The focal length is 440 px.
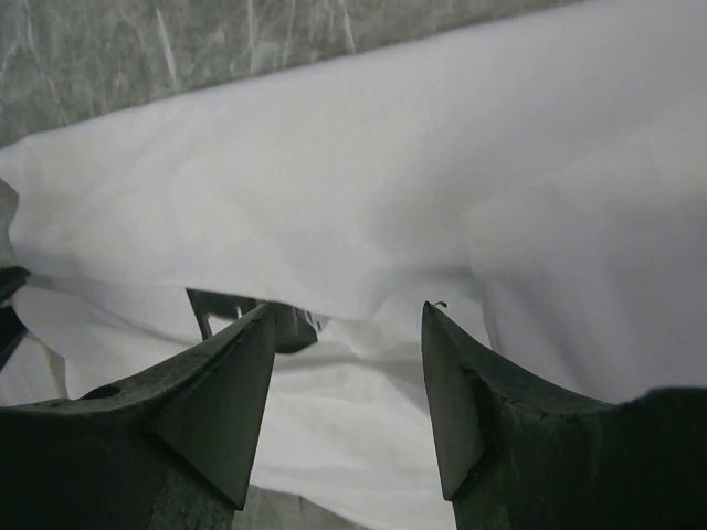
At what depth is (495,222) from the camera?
154 millimetres

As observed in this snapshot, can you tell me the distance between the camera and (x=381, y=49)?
15.7cm

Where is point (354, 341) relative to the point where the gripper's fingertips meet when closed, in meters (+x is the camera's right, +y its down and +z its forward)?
(0.001, 0.018, 0.051)

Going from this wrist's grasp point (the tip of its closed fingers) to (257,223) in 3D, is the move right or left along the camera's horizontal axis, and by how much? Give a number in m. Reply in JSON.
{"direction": "left", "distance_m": 0.047}

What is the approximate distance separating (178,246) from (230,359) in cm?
18.2

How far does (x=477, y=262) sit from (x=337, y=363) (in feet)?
0.299

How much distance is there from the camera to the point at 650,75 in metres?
0.118

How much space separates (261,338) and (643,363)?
0.115 meters

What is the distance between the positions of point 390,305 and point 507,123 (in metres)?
0.083

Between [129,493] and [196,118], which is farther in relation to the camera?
[196,118]

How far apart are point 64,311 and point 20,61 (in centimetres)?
19.4

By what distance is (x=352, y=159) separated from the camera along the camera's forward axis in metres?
0.178

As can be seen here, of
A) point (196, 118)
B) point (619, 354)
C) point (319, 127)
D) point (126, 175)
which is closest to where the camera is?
point (619, 354)

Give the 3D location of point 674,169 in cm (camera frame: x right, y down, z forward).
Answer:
(8.8, -2.6, 12.1)

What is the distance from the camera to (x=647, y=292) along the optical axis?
0.424 ft

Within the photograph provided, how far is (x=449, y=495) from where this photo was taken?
0.338ft

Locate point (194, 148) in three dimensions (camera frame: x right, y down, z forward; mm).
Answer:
(-88, -60, 228)

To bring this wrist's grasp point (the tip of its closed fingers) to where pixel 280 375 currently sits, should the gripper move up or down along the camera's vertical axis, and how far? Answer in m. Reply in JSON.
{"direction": "down", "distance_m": 0.044}

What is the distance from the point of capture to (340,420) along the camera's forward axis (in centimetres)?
21.9

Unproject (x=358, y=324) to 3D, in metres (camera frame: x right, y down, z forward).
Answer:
(-0.002, 0.027, 0.194)

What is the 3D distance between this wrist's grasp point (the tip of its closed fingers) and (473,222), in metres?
0.057

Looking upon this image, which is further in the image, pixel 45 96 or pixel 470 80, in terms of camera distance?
pixel 45 96

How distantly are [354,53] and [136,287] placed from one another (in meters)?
0.230

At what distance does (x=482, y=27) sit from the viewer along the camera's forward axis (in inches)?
5.36

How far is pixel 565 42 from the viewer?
126 millimetres

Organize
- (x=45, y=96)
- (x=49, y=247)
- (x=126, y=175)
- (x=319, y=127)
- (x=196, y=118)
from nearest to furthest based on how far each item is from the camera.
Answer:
(x=319, y=127) → (x=196, y=118) → (x=126, y=175) → (x=45, y=96) → (x=49, y=247)

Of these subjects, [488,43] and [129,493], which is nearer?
[129,493]
